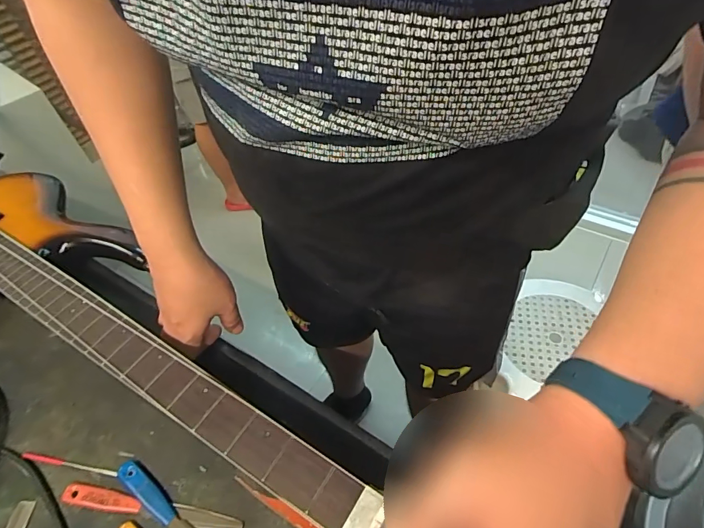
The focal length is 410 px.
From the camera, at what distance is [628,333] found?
219 mm

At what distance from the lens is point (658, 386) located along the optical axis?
0.669 ft

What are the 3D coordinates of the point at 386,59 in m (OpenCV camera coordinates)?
(0.015, -0.091, 0.184)

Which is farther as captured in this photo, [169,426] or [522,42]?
[169,426]

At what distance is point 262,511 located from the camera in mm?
395

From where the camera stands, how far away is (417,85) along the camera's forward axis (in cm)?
18.7

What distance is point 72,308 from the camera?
1.627 feet

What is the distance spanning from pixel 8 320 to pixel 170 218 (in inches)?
14.18

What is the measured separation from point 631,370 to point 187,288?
1.288 ft

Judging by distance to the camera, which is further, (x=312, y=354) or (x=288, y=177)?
(x=312, y=354)

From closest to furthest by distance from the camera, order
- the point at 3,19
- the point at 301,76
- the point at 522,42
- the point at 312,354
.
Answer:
the point at 522,42, the point at 301,76, the point at 312,354, the point at 3,19

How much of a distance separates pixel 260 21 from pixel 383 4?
0.062 metres

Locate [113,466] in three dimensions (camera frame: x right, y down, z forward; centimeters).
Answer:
(-24.8, 21.1, 43.4)

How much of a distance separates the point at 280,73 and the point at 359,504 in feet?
1.010

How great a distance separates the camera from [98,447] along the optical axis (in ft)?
1.468

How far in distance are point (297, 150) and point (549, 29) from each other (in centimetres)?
17.1

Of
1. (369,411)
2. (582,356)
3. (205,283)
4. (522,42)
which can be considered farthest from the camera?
(369,411)

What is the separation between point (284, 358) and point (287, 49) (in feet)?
4.033

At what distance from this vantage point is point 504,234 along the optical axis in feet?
1.315

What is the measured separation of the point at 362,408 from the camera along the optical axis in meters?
1.181

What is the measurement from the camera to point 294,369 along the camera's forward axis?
4.358 ft

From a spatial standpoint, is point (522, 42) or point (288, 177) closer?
point (522, 42)

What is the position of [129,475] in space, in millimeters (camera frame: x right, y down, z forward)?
(-222, 211, 415)
